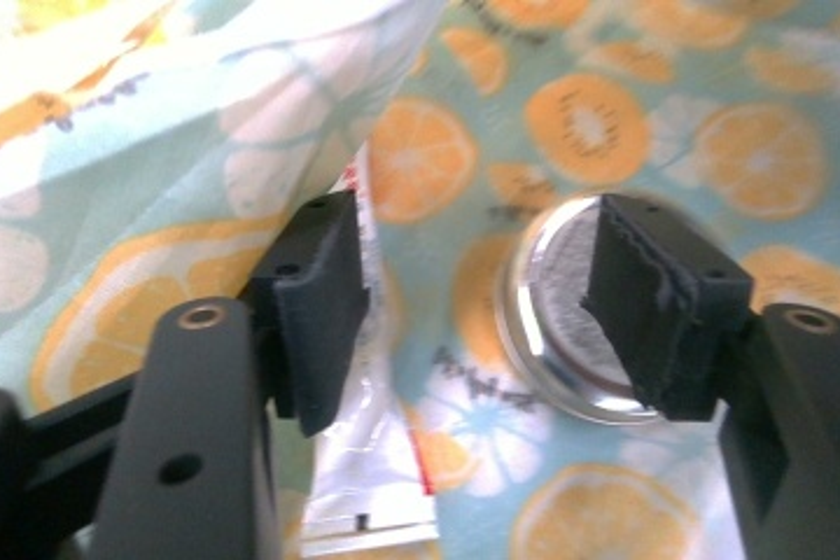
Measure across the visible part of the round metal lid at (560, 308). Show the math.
Real size ≈ 5.9 cm
Edge pixels: (535, 219), (591, 419)
Size in the image = √((591 − 535)² + (419 − 219)²) = 208 px
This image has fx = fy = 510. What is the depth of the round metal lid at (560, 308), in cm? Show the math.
Distance from the camera = focal length × real size / size in the image = 510 × 5.9 / 208 = 14.5 cm
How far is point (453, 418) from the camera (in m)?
0.15
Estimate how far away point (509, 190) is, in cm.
17.7
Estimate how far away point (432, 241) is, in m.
0.17
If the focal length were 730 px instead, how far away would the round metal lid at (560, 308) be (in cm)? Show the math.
Distance from the camera = focal length × real size / size in the image = 730 × 5.9 / 208 = 20.7 cm
